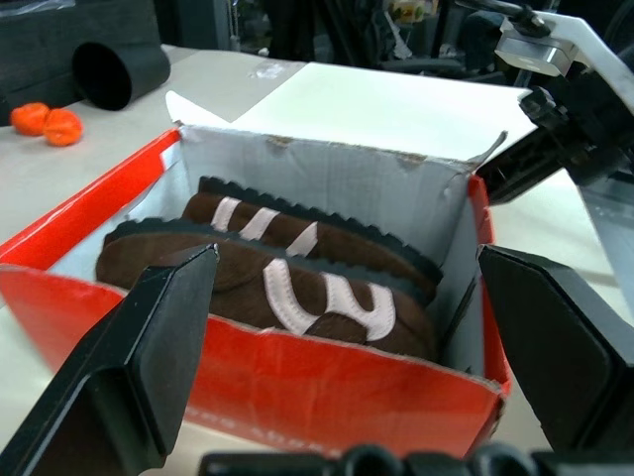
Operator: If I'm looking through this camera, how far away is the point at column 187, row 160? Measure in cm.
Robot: ~26 centimeters
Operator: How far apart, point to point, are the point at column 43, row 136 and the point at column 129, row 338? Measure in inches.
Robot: ~20 inches
